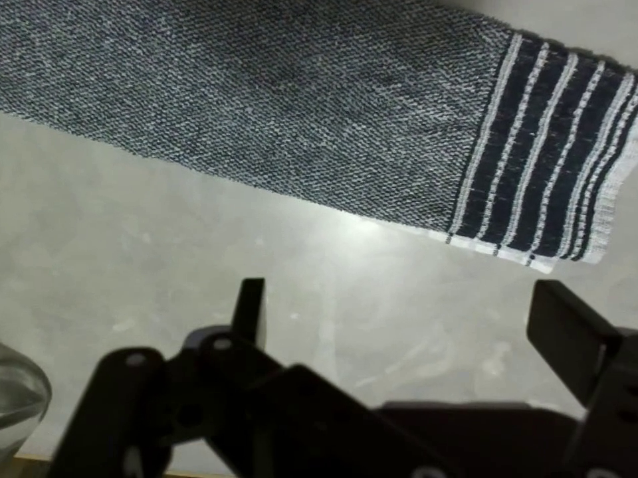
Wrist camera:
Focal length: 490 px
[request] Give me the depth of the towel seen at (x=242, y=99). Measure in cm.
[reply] around 34.0 cm
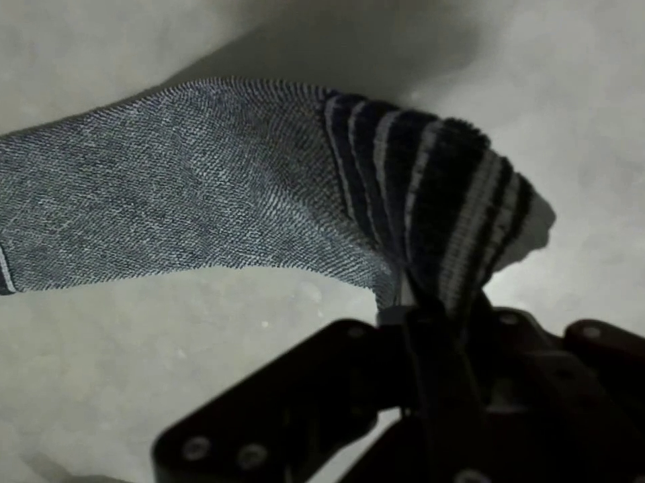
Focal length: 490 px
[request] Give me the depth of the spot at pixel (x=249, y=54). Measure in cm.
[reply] around 40.3 cm
